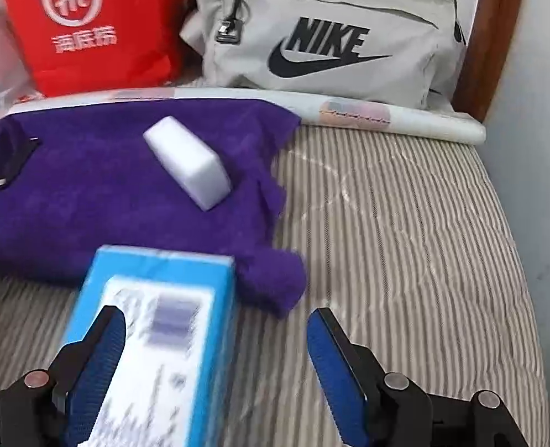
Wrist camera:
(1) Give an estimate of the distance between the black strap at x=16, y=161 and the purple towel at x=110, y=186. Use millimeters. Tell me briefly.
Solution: approx 154 mm
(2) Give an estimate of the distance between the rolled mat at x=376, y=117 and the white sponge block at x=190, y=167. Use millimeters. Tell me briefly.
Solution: approx 229 mm
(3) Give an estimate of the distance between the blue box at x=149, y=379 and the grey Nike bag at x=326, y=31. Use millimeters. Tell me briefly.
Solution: approx 368 mm
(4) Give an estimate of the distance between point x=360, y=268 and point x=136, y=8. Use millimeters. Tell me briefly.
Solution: approx 383 mm
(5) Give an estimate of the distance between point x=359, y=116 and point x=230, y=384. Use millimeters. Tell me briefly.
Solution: approx 302 mm
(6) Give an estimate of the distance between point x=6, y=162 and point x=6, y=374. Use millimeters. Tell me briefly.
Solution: approx 268 mm
